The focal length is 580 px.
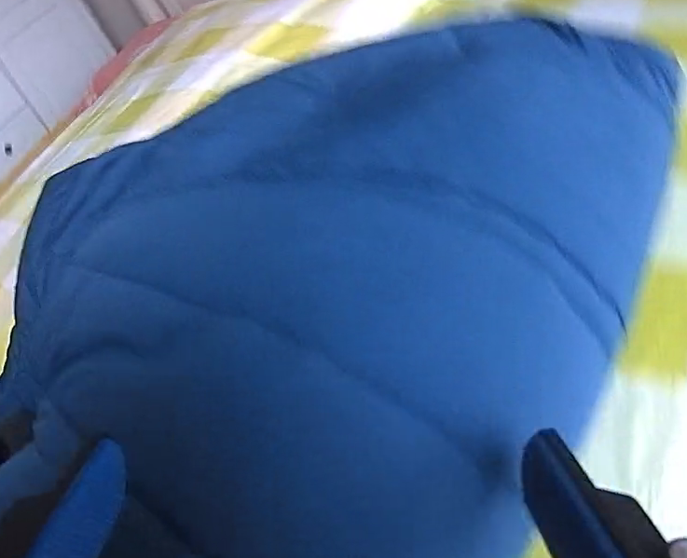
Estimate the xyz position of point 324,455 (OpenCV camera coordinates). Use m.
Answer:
(-0.004, 0.039, 0.123)

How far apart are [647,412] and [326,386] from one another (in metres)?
0.122

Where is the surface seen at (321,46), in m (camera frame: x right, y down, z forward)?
(-0.018, -0.203, 0.471)

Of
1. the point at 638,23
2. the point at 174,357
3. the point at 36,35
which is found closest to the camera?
the point at 174,357

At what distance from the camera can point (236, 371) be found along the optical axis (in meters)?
0.138

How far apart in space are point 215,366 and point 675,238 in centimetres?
19.9

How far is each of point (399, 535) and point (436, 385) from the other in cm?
3.7

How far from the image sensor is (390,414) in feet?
0.427

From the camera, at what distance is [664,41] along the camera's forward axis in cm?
32.2

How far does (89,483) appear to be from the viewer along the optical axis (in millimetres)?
98

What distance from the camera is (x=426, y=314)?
0.474 ft

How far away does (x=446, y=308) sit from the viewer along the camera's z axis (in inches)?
5.74

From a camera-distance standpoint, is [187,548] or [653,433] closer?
[187,548]

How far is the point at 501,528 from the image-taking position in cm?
12.6

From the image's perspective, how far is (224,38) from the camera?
52.3 centimetres

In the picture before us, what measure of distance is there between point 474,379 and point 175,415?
7.4 cm

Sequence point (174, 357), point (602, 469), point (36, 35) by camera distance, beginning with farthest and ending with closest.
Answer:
point (36, 35)
point (602, 469)
point (174, 357)

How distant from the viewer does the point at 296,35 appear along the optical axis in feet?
1.593

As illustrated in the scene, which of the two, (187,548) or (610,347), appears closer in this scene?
(187,548)

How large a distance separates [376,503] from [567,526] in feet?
0.141

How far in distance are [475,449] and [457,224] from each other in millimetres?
65

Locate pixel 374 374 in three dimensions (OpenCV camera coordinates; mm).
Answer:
(7, 23, 135)

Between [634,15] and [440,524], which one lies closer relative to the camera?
[440,524]
